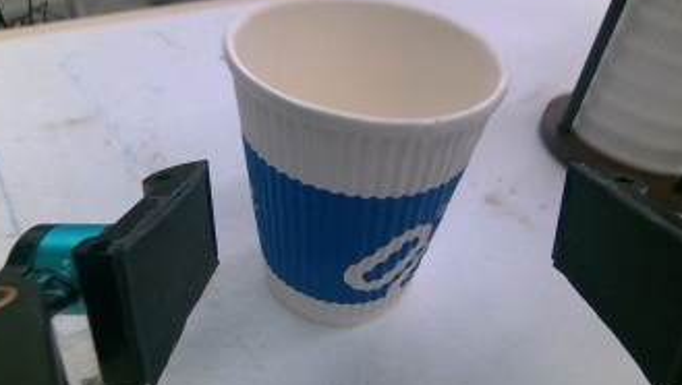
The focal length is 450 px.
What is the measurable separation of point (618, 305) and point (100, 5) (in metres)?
2.371

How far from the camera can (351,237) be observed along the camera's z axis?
11.6 cm

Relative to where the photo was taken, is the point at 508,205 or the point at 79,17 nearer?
the point at 508,205

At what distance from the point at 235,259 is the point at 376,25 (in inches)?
4.05

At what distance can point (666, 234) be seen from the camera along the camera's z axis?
0.072 m

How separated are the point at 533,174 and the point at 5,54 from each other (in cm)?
33.5

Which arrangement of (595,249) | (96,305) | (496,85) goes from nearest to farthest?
(96,305) < (595,249) < (496,85)

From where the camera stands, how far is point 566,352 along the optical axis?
6.29 inches

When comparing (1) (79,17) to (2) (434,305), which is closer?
(2) (434,305)

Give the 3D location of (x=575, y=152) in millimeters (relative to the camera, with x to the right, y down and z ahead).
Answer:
(125, -22, 238)

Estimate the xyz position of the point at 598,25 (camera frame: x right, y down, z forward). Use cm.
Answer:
(25.2, -16.4, 43.3)

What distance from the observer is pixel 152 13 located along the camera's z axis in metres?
0.362

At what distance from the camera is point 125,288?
67mm

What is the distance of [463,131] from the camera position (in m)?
0.098

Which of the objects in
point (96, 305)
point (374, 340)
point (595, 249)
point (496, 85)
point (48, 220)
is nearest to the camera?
point (96, 305)

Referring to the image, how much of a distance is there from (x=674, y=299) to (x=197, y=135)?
21.9 cm

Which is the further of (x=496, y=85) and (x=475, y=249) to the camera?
(x=475, y=249)

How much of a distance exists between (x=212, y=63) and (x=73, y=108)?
0.093m

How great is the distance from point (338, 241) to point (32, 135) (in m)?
0.197

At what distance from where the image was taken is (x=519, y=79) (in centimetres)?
32.6

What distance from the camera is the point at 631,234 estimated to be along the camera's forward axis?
0.080 metres

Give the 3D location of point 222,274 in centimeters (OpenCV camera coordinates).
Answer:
(-4.5, 3.1, 17.4)

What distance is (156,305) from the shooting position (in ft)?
0.248
